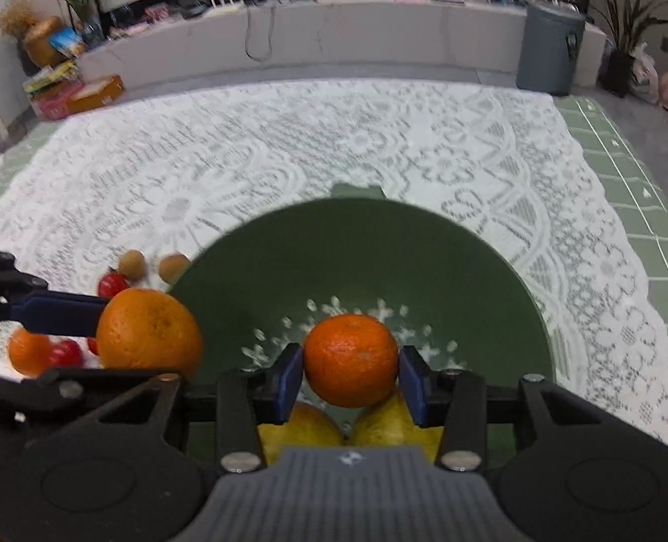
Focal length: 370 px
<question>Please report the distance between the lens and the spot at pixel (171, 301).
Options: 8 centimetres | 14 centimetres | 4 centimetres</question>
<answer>14 centimetres</answer>
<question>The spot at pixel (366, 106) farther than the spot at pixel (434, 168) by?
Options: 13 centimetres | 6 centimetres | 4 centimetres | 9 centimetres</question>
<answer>9 centimetres</answer>
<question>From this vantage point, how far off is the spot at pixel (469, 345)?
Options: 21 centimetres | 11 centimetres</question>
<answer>21 centimetres</answer>
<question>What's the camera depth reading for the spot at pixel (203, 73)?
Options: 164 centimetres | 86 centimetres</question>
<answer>164 centimetres</answer>
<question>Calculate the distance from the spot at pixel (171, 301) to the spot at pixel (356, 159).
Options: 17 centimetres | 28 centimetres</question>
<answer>28 centimetres</answer>
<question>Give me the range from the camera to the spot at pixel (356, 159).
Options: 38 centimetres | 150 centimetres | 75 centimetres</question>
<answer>38 centimetres</answer>
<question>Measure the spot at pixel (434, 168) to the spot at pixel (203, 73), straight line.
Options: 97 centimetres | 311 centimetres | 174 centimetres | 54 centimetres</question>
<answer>174 centimetres</answer>
